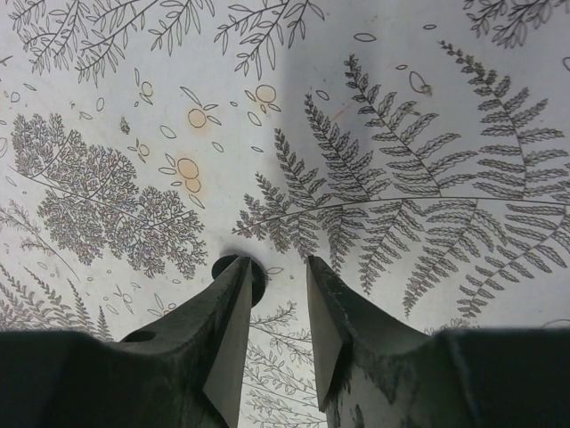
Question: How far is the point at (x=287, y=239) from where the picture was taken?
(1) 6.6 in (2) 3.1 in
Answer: 1

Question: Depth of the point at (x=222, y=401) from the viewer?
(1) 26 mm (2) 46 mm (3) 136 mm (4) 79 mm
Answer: 4

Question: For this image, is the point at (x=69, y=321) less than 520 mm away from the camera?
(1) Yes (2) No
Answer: 1

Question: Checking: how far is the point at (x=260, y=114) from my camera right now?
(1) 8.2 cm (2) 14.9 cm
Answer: 2

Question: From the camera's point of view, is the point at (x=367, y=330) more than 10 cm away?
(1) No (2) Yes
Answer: 1

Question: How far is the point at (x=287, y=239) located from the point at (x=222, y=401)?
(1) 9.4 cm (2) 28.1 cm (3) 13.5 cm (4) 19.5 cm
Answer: 1

